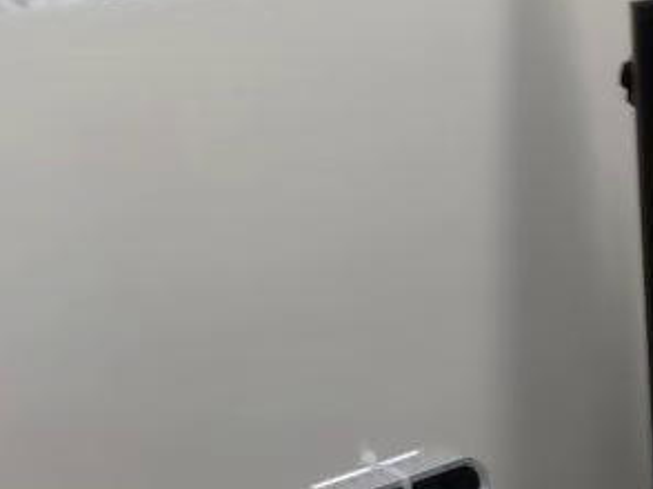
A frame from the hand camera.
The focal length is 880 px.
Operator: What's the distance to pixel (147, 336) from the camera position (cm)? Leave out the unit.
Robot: 78.3
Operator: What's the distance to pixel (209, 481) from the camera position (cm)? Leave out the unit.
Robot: 77.6
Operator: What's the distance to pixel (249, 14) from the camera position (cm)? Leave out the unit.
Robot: 77.3
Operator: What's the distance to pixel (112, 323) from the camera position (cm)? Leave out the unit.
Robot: 78.7
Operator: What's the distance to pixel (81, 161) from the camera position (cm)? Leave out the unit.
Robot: 79.4
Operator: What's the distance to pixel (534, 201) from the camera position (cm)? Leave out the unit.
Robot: 72.6
